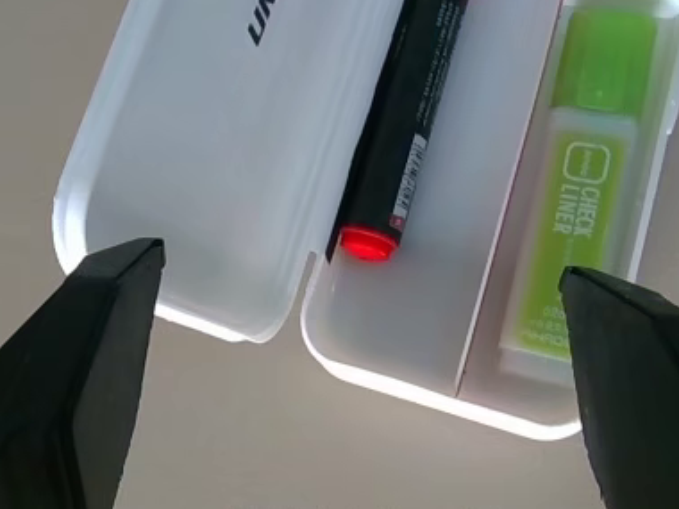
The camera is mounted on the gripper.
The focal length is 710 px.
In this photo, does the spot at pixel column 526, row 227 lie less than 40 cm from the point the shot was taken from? Yes.
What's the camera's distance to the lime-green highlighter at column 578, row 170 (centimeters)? Approx. 20.5 cm.
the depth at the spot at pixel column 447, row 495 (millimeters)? Approx. 198 mm.
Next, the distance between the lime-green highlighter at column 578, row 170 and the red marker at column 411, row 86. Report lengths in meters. Approx. 0.055 m.
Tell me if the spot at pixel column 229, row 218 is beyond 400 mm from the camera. No.
